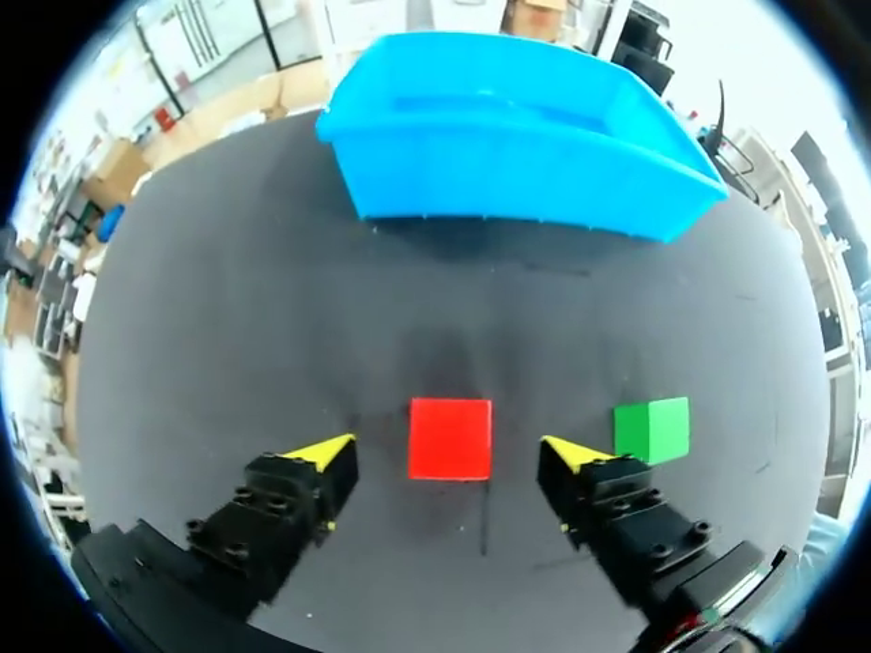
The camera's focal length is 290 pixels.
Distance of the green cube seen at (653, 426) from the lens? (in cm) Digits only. 10
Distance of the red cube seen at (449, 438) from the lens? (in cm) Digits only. 10
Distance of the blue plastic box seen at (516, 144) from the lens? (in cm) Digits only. 10
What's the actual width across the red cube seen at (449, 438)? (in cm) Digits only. 3
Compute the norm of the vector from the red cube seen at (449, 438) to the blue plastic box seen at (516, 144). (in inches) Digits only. 5
